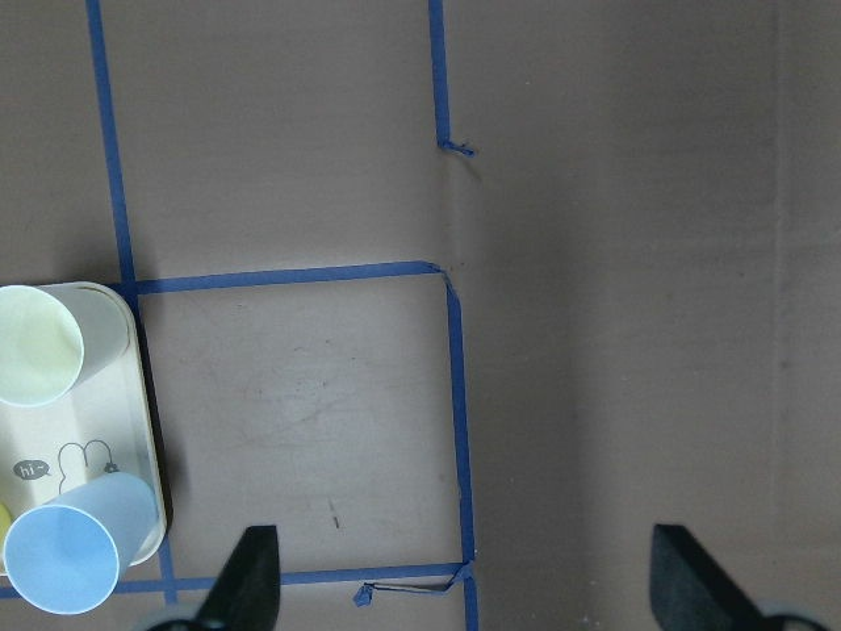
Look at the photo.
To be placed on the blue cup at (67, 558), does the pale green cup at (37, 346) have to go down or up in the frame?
Down

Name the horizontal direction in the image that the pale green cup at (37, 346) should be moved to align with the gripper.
Right

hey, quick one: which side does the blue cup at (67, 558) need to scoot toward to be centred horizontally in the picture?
Right

